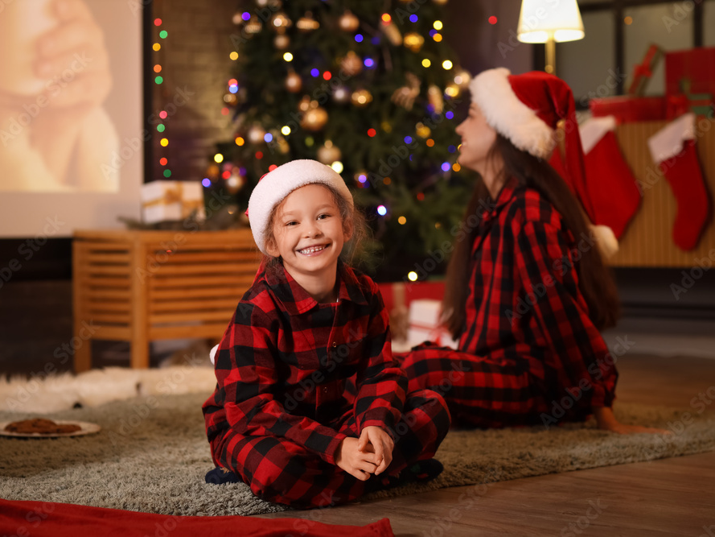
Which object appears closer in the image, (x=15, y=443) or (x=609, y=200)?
(x=15, y=443)

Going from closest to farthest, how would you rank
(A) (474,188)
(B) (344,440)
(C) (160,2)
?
1. (B) (344,440)
2. (A) (474,188)
3. (C) (160,2)

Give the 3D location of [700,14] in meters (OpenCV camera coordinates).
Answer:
(1.82, -1.34, 4.86)

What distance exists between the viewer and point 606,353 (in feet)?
7.71

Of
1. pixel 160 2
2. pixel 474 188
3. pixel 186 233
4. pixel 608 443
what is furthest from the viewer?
pixel 160 2

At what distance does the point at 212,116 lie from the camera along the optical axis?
16.3 ft

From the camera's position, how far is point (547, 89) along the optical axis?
2.58 meters

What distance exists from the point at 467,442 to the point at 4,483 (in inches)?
41.6

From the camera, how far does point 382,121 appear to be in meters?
4.57

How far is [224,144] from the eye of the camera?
4802 millimetres

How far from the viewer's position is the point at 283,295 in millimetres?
1760

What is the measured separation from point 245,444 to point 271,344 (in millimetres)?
191

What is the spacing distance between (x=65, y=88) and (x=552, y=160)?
2210 mm

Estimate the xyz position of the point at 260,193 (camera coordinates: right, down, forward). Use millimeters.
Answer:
(-189, -145, 1781)

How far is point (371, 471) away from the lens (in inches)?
62.2

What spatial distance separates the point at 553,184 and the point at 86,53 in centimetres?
238

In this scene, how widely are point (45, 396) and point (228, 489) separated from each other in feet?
4.14

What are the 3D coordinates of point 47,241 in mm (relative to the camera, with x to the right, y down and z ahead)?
(-1314, -112, 3877)

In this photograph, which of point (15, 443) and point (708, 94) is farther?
point (708, 94)

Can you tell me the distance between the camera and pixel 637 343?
4.72 metres

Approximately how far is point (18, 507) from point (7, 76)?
267cm

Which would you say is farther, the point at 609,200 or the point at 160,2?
the point at 160,2

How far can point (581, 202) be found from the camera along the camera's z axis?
2.61 m
